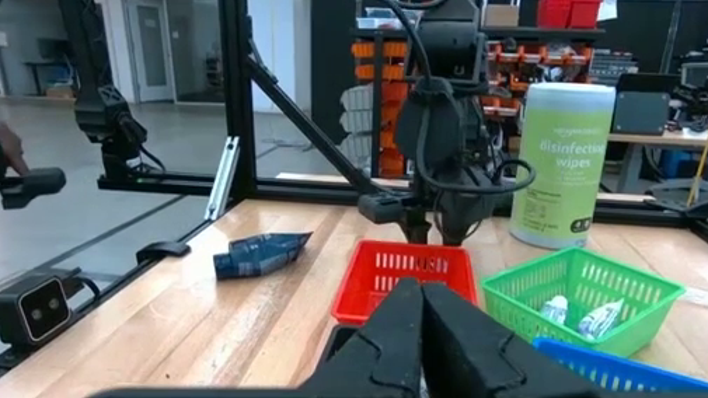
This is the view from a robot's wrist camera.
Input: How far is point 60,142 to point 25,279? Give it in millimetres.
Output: 5126 mm
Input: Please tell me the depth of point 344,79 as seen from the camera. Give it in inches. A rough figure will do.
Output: 185 in
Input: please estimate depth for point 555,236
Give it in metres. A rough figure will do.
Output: 0.60 m
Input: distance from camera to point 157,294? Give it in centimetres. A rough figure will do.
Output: 49 cm
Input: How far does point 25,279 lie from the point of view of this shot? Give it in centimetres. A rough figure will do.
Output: 40 cm
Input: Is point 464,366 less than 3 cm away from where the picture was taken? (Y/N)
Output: N
